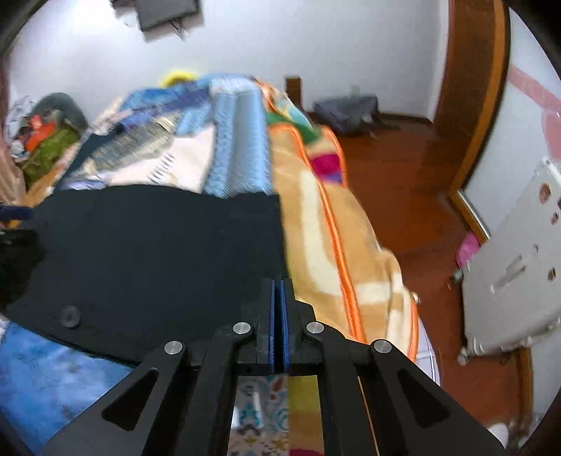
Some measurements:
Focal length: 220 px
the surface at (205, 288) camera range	16.5 cm
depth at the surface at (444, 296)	65.8 cm
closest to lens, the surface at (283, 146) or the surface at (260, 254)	The surface at (260, 254)
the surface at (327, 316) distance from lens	17.7 cm
